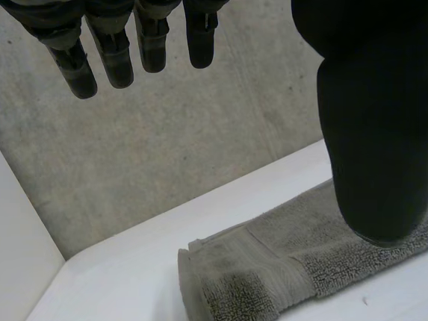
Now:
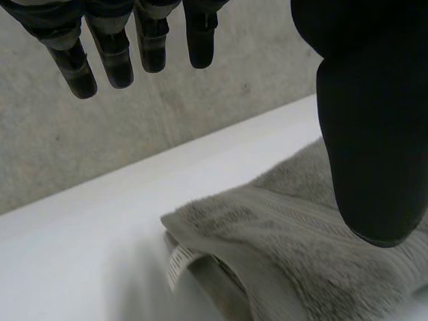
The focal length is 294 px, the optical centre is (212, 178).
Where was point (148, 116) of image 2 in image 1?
[254, 134]
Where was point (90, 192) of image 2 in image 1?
[214, 199]
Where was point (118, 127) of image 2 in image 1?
[230, 145]
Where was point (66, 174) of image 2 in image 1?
[191, 186]
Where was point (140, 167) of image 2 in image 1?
[251, 177]
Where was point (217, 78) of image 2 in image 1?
[312, 95]
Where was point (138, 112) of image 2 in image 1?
[246, 131]
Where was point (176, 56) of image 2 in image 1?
[276, 81]
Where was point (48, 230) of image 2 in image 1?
[193, 226]
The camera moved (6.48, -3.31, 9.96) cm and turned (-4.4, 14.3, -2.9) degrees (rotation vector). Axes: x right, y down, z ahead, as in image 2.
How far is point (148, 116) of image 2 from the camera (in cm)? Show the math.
Same point in image 1: (254, 134)
Lens distortion: small
Corrected for the turn = (254, 134) rotated by (4.4, -14.3, 2.9) degrees = (183, 111)
Parallax in x = 183 − 148 = 35 px
Pixels from centre = 183 − 212 = -29 px
Depth = (focal length × move right − pixels from centre × move ahead) ÷ parallax = (294 × 6.48 − (-29) × 9.96) ÷ 35 = (1905.12 − (-288.84)) ÷ 35 = 2193.96 ÷ 35 = 62.7 cm
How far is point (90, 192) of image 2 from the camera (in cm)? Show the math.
Same point in image 1: (214, 199)
Lens distortion: small
Corrected for the turn = (214, 199) rotated by (4.4, -14.3, 2.9) degrees = (139, 175)
Parallax in x = 139 − 90 = 49 px
Pixels from centre = 139 − 212 = -73 px
Depth = (focal length × move right − pixels from centre × move ahead) ÷ parallax = (294 × 6.48 − (-73) × 9.96) ÷ 49 = (1905.12 − (-727.08)) ÷ 49 = 2632.2 ÷ 49 = 53.7 cm
